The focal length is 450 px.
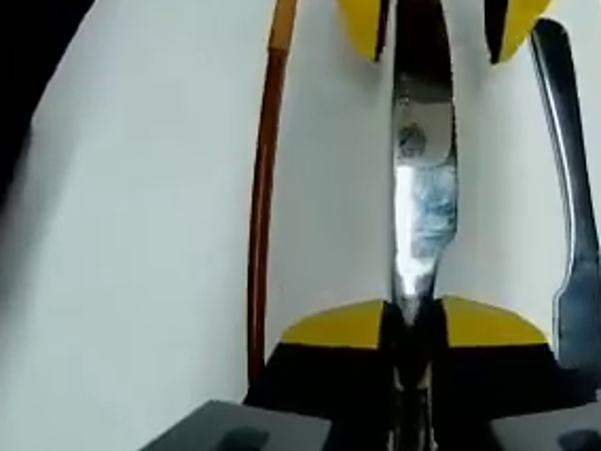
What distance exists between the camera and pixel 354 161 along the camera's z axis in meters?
0.158

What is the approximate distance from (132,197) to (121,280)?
0.104ft

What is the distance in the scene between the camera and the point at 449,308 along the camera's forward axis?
0.106 metres

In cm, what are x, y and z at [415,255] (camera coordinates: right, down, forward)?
(3.3, 0.9, 12.7)

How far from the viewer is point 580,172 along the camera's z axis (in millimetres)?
145

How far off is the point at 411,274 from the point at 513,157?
65 mm

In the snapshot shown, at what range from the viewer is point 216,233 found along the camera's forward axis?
15.6 centimetres

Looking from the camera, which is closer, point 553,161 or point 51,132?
point 553,161

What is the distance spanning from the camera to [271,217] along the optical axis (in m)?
0.156

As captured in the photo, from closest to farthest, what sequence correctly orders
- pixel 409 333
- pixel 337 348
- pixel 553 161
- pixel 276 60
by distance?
pixel 337 348
pixel 409 333
pixel 553 161
pixel 276 60

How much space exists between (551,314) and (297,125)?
114 millimetres

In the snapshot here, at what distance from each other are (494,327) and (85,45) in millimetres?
211

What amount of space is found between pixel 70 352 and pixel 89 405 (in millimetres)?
20

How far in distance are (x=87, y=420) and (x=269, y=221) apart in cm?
10.4

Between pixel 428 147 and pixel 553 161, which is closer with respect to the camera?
pixel 428 147

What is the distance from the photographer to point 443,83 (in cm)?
12.7

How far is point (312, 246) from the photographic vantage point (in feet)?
0.495

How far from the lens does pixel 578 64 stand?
0.159m

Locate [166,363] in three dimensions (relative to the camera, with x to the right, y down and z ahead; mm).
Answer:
(-47, 49, 144)

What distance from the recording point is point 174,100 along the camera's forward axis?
17.6 cm

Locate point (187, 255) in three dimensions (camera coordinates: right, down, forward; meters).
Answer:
(-0.040, 0.012, 0.155)

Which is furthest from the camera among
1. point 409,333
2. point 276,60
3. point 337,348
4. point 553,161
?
point 276,60

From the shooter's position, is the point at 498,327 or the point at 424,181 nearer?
the point at 498,327
